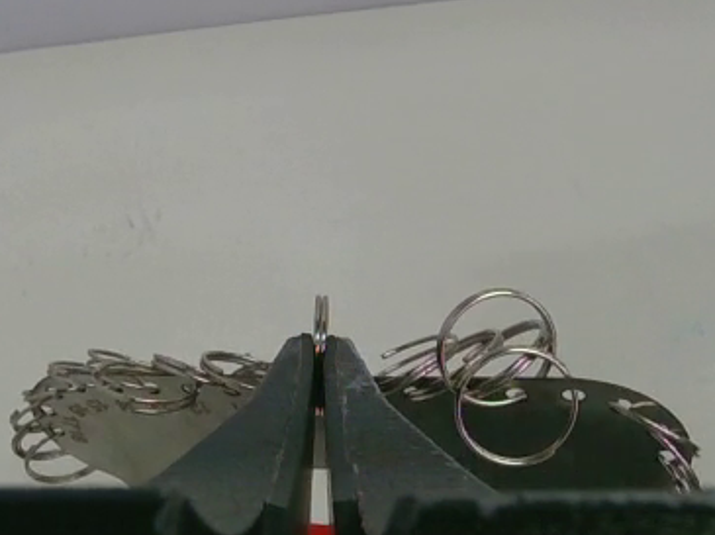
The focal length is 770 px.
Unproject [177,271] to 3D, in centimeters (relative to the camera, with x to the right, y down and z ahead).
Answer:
(-11.8, 0.3, 49.9)

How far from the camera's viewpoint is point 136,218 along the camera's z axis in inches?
20.67

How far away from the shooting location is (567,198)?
1.856 feet

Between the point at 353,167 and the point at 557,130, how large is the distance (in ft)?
0.560

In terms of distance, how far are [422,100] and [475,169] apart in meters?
0.086

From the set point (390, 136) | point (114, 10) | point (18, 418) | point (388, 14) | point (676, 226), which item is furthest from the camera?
point (388, 14)

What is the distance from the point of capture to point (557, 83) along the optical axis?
25.71 inches

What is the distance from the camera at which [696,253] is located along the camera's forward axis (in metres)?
0.540

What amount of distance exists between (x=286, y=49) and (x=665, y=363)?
0.395 metres

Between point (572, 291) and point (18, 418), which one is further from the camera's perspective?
point (572, 291)

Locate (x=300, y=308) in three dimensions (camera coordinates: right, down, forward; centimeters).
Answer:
(-3.6, 2.6, 48.7)

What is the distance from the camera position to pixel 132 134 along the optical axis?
57.9 centimetres

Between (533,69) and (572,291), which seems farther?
(533,69)

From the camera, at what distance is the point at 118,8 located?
644 millimetres

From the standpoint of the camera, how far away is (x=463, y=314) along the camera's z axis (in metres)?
0.492

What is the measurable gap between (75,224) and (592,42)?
0.476 metres

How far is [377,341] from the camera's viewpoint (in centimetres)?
47.5

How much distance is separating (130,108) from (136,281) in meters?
0.175

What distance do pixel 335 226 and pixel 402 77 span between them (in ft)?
0.590

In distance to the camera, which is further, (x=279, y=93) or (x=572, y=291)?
(x=279, y=93)

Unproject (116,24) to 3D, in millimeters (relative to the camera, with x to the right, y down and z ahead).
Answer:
(-209, -211, 656)

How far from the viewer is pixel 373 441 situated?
0.092 metres

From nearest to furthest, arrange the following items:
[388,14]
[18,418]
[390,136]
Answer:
[18,418]
[390,136]
[388,14]
